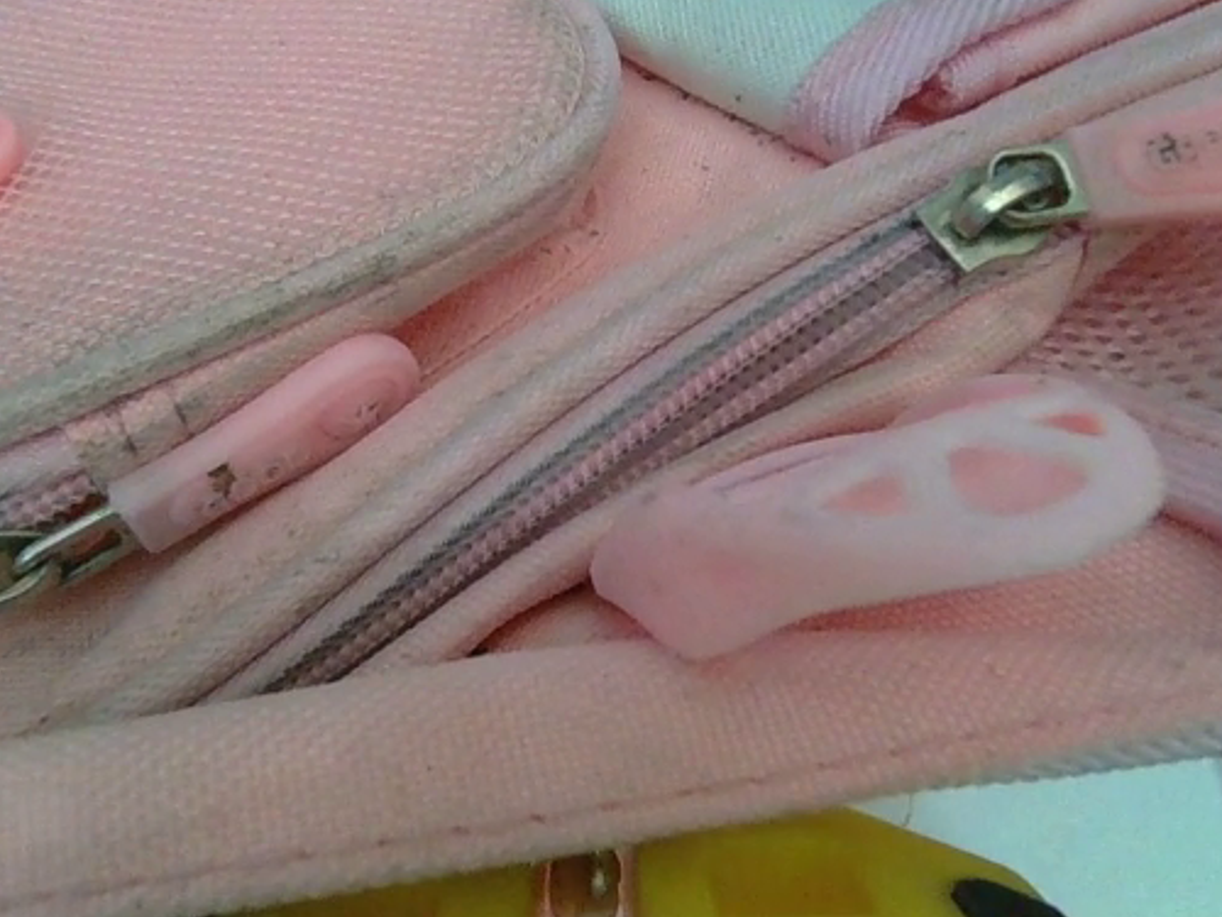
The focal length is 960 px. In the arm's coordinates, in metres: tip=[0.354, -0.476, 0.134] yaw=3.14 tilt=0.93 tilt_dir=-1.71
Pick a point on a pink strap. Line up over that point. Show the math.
Pink strap: at (512, 764)
Going straight down, the gripper lands at: (579, 784)
Error right in the image ≈ -0.009 m
Error up in the image ≈ -0.001 m
Image right, in the arm's axes = (cos(yaw), sin(yaw)) = (cos(3.14), sin(3.14)) = (-1.000, 0.002)
Image up, in the arm's axes = (-sin(yaw), cos(yaw)) = (-0.002, -1.000)
Move = error right · image right + error up · image up = -0.009 · (-1.000, 0.002) + (-0.001) · (-0.002, -1.000) = (0.009, 0.001) m
New position = tip + move = (0.354, -0.476) + (0.009, 0.001) = (0.363, -0.475) m
Distance to move = √(0.009² + 0.001²) = 0.009 m
Lined up already (within 0.02 m)? 0.009 < 0.02, so yes
